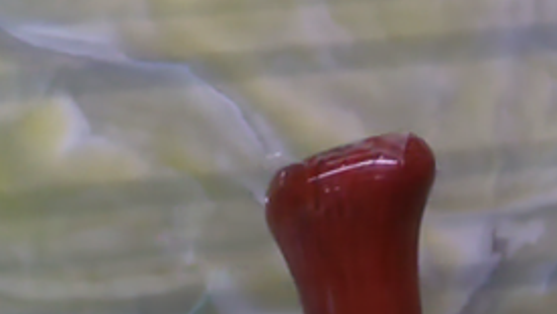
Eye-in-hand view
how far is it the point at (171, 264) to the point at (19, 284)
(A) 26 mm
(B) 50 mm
B
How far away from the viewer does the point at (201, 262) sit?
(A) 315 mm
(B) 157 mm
A
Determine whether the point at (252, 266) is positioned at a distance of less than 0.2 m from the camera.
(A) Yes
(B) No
B
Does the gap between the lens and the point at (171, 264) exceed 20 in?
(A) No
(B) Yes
A
